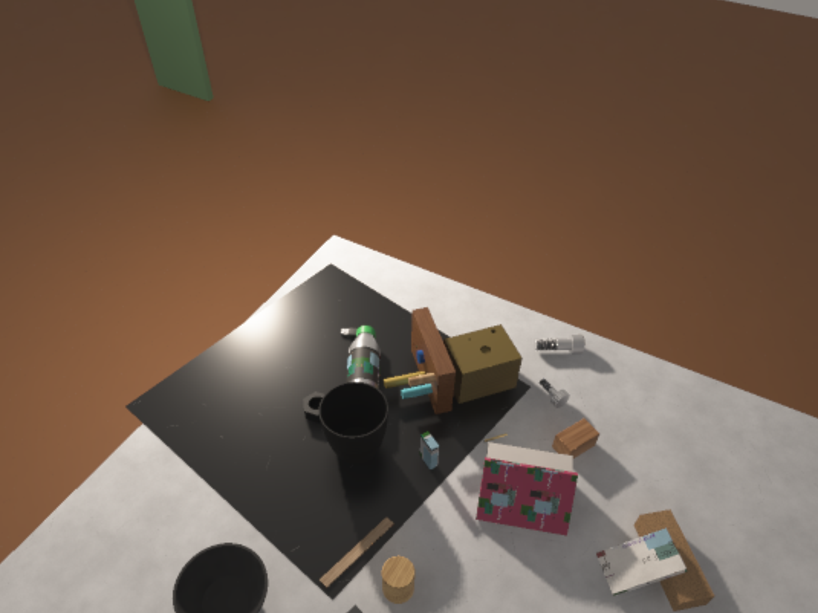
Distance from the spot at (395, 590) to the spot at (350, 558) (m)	0.087
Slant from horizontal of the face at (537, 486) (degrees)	51
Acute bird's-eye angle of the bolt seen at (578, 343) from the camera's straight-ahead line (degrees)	87
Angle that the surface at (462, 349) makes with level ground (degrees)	0
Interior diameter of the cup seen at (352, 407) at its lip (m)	0.088
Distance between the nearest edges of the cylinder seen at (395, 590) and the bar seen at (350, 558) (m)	0.043
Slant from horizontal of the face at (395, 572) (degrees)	0
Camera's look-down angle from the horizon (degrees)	45
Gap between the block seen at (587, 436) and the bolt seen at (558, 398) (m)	0.046
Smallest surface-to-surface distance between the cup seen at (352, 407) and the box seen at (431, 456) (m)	0.048
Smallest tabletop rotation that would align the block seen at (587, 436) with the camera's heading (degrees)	56
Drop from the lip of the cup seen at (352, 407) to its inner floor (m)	0.086
